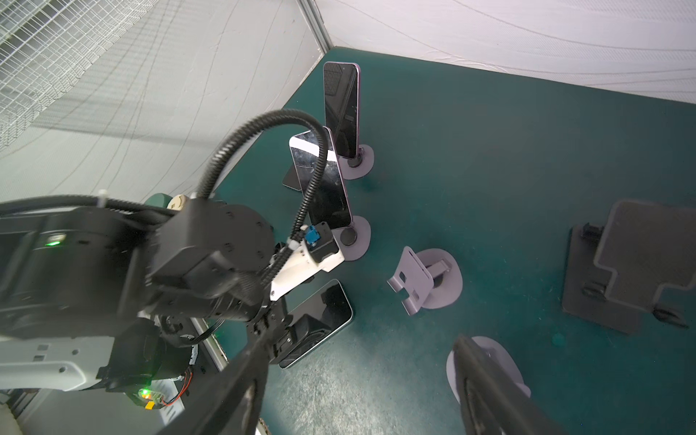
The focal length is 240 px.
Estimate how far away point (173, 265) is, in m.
0.174
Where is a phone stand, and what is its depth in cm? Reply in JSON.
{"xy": [429, 275], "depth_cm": 29.0}
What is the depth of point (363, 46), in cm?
69.6
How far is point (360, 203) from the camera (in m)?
0.478
